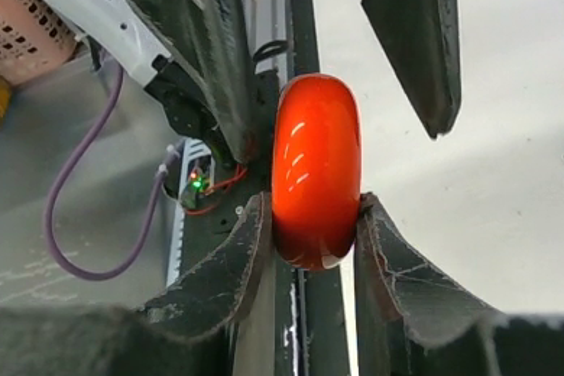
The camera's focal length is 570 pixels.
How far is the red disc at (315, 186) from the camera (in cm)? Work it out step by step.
Real span: about 4.4 cm
Endpoints: (311, 269), (321, 76)
Span in the image = sqrt((321 - 311)^2 + (269 - 76)^2) = 193 px
Distance = focal length * real span / span in the image = 570 * 4.4 / 193 = 13.0 cm
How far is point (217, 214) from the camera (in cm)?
53.8
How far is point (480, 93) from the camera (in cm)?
51.2
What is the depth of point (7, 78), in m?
0.833
